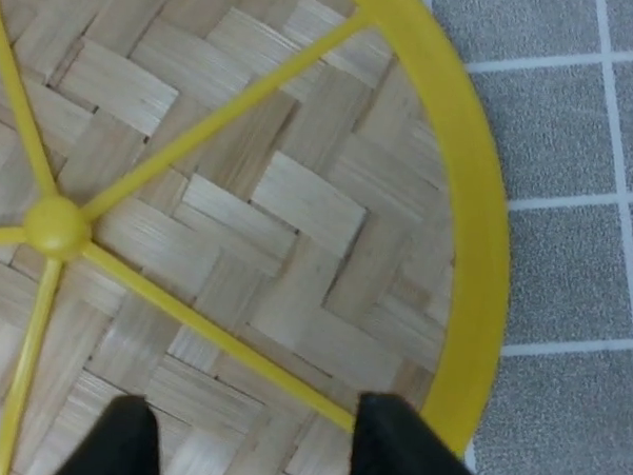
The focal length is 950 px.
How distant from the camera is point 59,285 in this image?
21.7cm

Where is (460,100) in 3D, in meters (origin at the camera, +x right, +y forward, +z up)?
(0.036, 0.241, 0.034)

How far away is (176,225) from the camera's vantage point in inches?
8.77

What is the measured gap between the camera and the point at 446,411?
0.230 metres

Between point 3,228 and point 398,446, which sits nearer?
point 398,446

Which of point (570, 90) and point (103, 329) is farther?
point (570, 90)

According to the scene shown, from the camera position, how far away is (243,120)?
0.229 meters

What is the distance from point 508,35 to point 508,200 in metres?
0.046

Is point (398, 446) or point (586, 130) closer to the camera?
point (398, 446)

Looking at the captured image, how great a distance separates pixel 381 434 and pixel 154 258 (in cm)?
12.7

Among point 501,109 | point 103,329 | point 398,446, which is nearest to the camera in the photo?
point 398,446

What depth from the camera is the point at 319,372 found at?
0.225 meters

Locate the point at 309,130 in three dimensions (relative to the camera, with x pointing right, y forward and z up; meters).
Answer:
(-0.002, 0.231, 0.026)

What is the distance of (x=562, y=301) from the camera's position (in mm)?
257

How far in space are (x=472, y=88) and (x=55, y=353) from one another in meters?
0.121

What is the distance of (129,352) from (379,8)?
106 mm

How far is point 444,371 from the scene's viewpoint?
23.0cm

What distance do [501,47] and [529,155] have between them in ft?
0.100

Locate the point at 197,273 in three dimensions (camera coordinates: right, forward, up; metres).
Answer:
(-0.028, 0.222, -0.008)

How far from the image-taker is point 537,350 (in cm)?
25.5

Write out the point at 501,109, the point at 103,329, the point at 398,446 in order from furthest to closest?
the point at 501,109, the point at 103,329, the point at 398,446

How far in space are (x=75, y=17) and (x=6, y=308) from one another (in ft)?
0.242

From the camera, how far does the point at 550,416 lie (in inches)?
9.95
